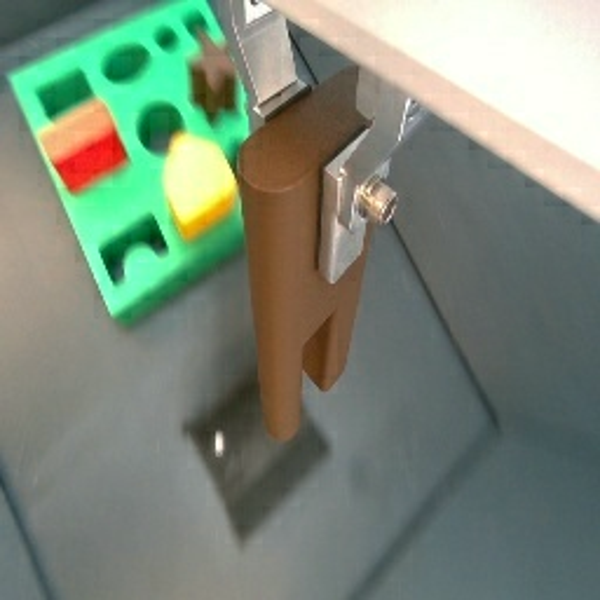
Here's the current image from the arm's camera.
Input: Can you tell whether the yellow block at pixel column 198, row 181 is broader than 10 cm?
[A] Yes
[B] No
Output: B
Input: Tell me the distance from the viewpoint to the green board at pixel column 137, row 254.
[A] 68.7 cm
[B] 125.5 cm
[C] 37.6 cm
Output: C
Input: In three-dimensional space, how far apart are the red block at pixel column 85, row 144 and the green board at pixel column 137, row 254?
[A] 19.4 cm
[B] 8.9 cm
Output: B
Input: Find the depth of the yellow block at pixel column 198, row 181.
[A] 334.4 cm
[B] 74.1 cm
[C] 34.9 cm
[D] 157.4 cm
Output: C
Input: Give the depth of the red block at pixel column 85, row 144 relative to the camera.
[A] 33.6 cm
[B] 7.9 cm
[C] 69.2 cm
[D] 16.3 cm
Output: A
